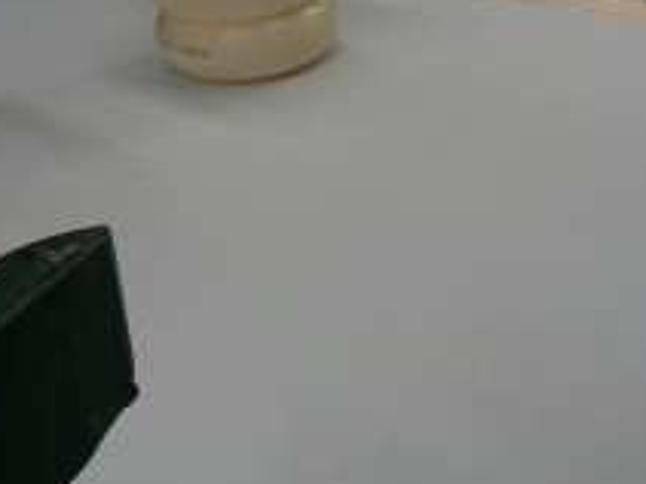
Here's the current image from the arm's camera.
| the surface at (x=84, y=369) depth (from camera) | 8.2 centimeters |
| depth gap the surface at (x=414, y=191) vs the surface at (x=212, y=408) | 7.7 centimeters |
| the surface at (x=145, y=258) distance from lens | 24.9 centimeters |
